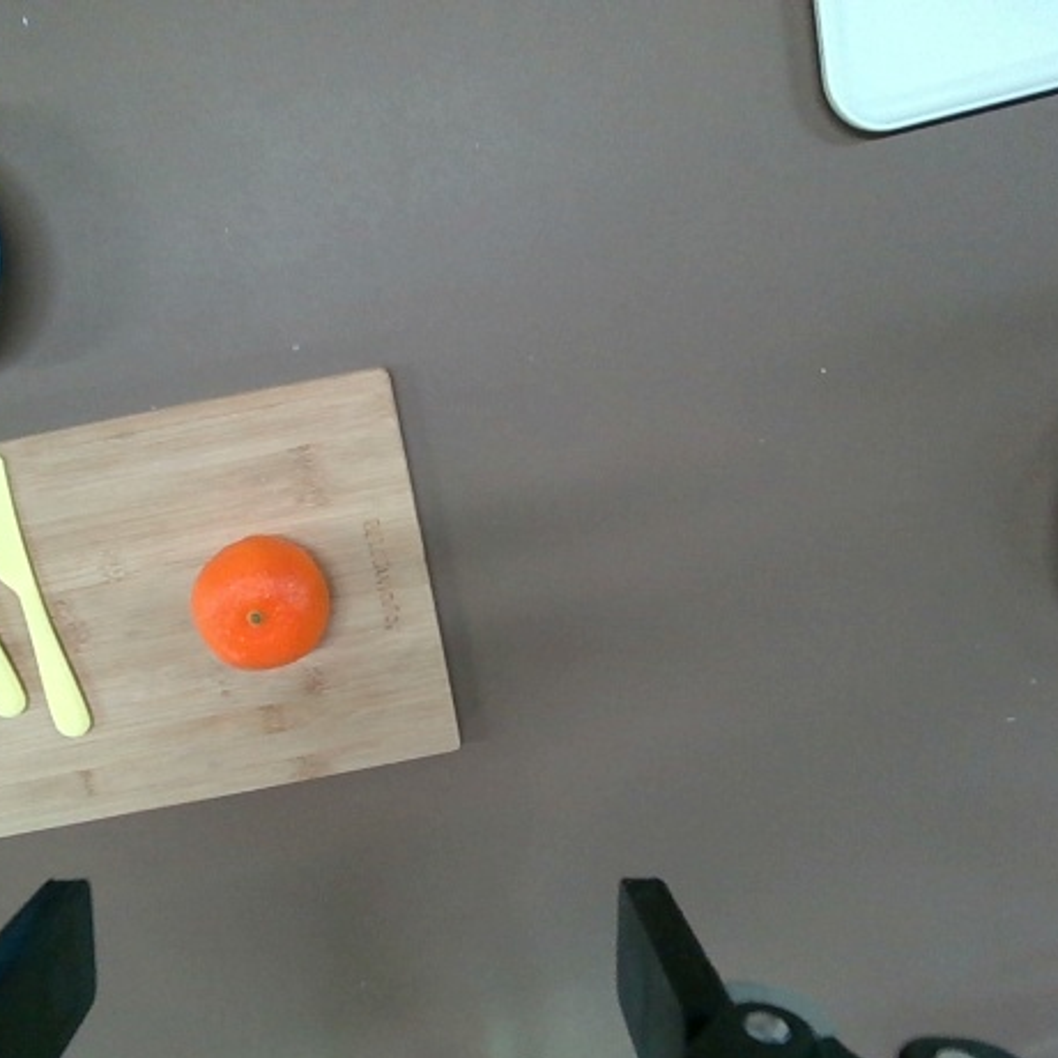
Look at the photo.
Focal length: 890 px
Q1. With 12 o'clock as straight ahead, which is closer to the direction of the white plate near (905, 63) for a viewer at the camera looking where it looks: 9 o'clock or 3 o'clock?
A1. 3 o'clock

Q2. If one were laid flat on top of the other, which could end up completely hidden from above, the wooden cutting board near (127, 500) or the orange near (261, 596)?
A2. the orange

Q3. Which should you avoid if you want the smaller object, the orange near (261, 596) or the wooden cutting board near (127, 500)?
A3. the wooden cutting board

